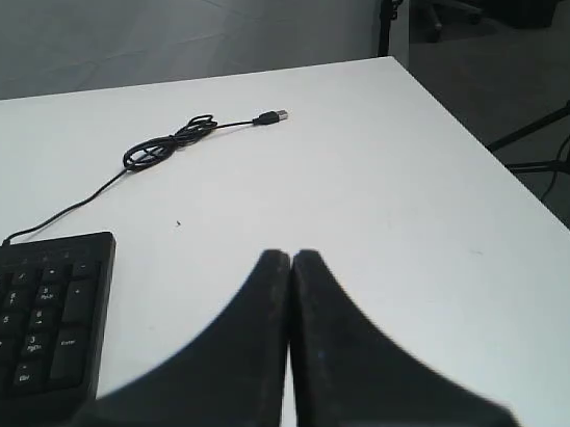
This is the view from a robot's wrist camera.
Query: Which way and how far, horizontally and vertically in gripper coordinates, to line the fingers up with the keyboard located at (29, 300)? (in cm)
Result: 15.5 cm to the left; 11.2 cm down.
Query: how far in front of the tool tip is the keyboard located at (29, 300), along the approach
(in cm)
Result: 17.0 cm.
